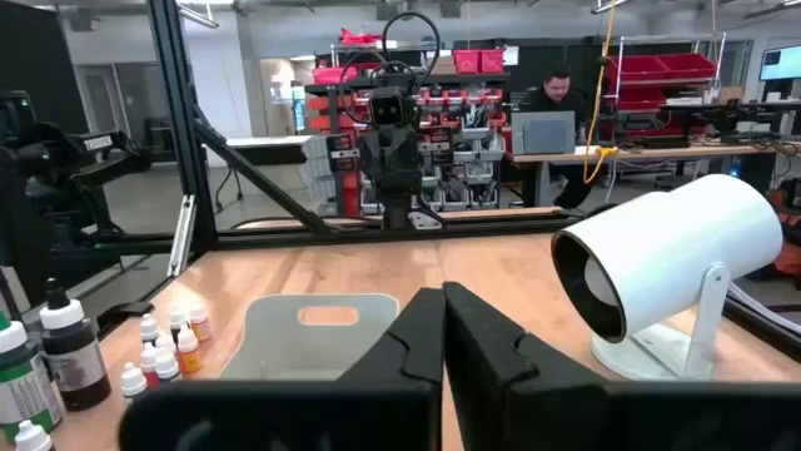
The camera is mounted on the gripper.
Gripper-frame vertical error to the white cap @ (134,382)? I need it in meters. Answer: Down 0.186 m
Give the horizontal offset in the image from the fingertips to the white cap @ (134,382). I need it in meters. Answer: Left 0.238 m
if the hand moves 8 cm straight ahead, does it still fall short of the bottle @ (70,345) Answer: Yes
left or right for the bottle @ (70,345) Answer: Left
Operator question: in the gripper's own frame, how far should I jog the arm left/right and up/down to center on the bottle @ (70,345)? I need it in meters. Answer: Left 0.293 m, down 0.157 m
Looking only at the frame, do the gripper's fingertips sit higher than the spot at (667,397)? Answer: Yes
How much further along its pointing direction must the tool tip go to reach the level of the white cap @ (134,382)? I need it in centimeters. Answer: About 17.9 cm
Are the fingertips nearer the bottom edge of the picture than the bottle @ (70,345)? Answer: No
